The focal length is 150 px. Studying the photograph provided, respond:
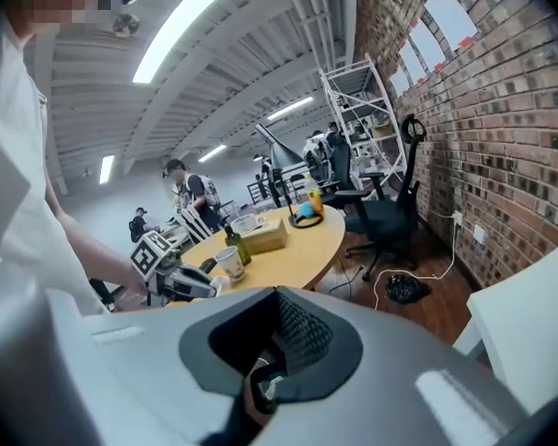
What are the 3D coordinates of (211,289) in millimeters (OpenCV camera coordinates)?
(-139, 141, 283)

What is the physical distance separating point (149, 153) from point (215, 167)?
2.04 meters

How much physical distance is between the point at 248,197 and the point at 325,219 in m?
4.45

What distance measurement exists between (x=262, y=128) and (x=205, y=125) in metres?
3.70

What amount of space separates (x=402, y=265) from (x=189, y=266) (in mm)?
1492

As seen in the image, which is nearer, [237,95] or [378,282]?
[378,282]

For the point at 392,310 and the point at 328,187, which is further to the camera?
the point at 328,187

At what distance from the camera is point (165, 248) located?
27.1cm

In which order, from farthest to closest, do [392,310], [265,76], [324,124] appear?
[324,124] > [265,76] > [392,310]

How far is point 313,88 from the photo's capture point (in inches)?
118.16

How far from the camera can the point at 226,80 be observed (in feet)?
6.57

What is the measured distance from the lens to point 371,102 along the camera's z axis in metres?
1.25

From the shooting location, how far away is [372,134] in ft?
4.62

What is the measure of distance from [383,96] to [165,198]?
5230 mm

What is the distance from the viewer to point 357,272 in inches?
48.90

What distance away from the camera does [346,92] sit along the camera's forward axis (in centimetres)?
169.2

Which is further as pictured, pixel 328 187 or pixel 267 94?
pixel 267 94

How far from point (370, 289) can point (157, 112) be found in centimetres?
367.0

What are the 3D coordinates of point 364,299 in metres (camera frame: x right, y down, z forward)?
(0.643, 0.584, 0.984)

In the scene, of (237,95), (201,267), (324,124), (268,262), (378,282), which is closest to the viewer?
(268,262)

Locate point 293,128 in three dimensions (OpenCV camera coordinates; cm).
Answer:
(49.1, -300.4, 421.8)

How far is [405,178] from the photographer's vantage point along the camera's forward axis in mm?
706

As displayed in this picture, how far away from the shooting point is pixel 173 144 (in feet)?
11.16
